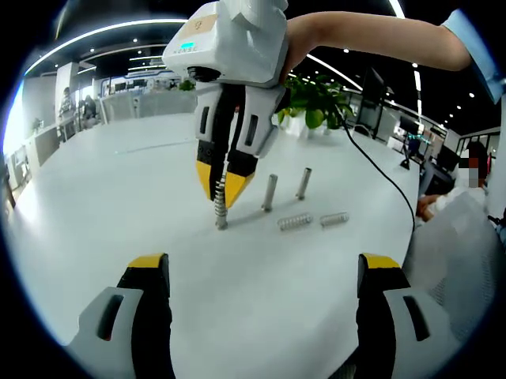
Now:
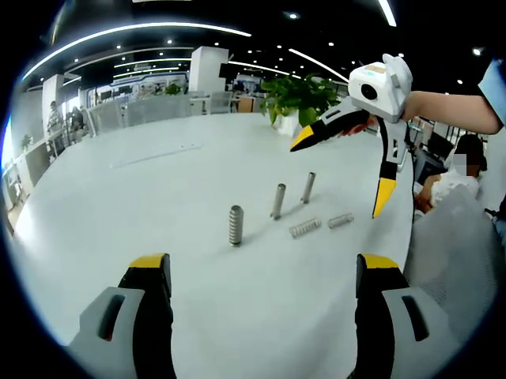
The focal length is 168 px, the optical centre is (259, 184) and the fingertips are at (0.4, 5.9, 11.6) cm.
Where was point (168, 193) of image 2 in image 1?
[167, 179]
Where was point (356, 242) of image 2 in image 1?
[351, 241]
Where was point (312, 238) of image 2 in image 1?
[301, 232]
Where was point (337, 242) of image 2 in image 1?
[330, 240]
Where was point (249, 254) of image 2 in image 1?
[240, 245]
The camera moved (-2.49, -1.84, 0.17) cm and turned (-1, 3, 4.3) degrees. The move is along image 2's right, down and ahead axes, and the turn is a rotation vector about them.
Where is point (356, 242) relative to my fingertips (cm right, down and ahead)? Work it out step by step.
In image 1: (351, 241)
Lens distortion: too large to triangulate
Estimated depth ≈ 21.9 cm
Right of the camera ≈ 15.2 cm
Down from the camera ≈ 9.2 cm
Offset = (right, down, depth) - fingertips = (15.2, 9.2, 21.9) - (0.4, 5.9, 11.6) = (14.8, 3.3, 10.3) cm
If I closed now, would that point be between the fingertips? no
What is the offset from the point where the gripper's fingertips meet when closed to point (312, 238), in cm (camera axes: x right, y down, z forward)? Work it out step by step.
In image 1: (301, 232)
Lens distortion: too large to triangulate
Estimated depth ≈ 22.6 cm
Right of the camera ≈ 7.7 cm
Down from the camera ≈ 7.9 cm
Offset = (right, down, depth) - fingertips = (7.7, 7.9, 22.6) - (0.4, 5.9, 11.6) = (7.3, 2.0, 11.0) cm
If I closed now, would that point be between the fingertips? no
